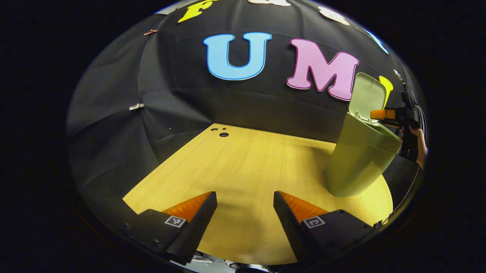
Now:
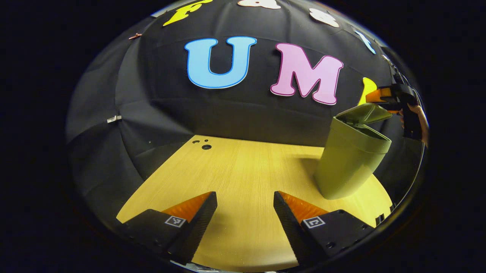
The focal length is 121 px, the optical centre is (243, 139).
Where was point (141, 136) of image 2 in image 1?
[161, 123]
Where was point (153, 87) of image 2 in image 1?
[174, 78]
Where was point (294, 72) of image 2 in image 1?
[309, 67]
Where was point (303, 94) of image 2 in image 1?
[319, 89]
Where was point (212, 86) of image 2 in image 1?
[231, 77]
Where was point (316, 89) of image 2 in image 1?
[332, 84]
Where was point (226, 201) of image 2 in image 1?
[234, 186]
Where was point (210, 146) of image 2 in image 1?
[227, 134]
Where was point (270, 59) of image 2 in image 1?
[285, 53]
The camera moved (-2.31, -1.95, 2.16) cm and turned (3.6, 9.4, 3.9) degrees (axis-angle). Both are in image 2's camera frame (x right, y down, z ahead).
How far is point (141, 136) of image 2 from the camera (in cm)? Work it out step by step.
Match in image 1: (161, 123)
Lens distortion: too large to triangulate
Estimated depth ≈ 55.8 cm
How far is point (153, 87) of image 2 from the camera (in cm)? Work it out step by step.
Match in image 1: (174, 78)
Lens distortion: too large to triangulate
Estimated depth ≈ 48.5 cm
